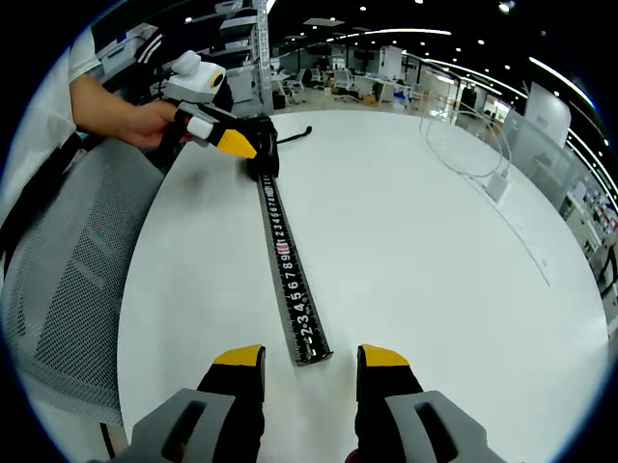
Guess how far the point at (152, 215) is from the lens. roughly 24.6 centimeters
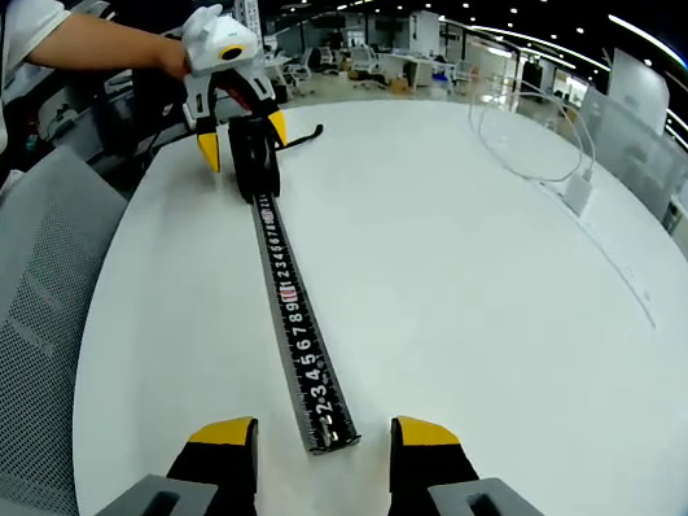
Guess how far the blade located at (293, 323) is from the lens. roughly 16.5 centimeters
